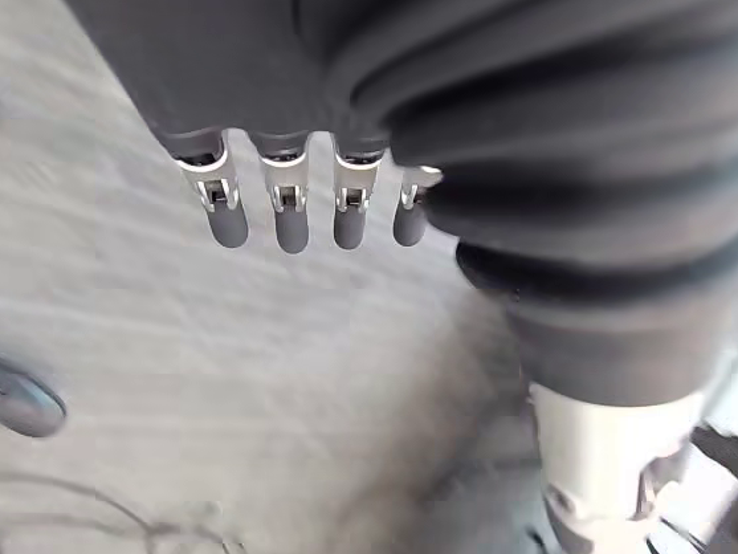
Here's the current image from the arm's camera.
**Question:** Report the depth difference of the point at (175, 322) with respect to the point at (37, 249).
[a] 12.8 cm
[b] 6.9 cm
[c] 2.0 cm
[d] 3.8 cm
**Answer:** a

**Question:** Report the depth difference of the point at (21, 228) with respect to the point at (611, 224).
[a] 31.8 cm
[b] 48.5 cm
[c] 112.7 cm
[d] 73.9 cm
**Answer:** b

**Question:** Report the depth difference of the point at (309, 358) with respect to the point at (468, 176).
[a] 160.4 cm
[b] 326.4 cm
[c] 664.2 cm
[d] 78.8 cm
**Answer:** d

**Question:** i need the depth for the point at (261, 321)
[a] 77.6 cm
[b] 126.4 cm
[c] 205.9 cm
[d] 47.7 cm
**Answer:** a

**Question:** Quick check: how far is the point at (37, 249) from the point at (261, 321)?
[a] 16.8 cm
[b] 36.2 cm
[c] 3.6 cm
[d] 7.8 cm
**Answer:** b

**Question:** What is the Euclidean distance between the point at (309, 358) and the point at (468, 176)?
[a] 141.0 cm
[b] 48.4 cm
[c] 82.6 cm
**Answer:** c

**Question:** How far apart, point to point, are the point at (611, 224) and the point at (175, 322)?
[a] 73.4 cm
[b] 159.5 cm
**Answer:** a

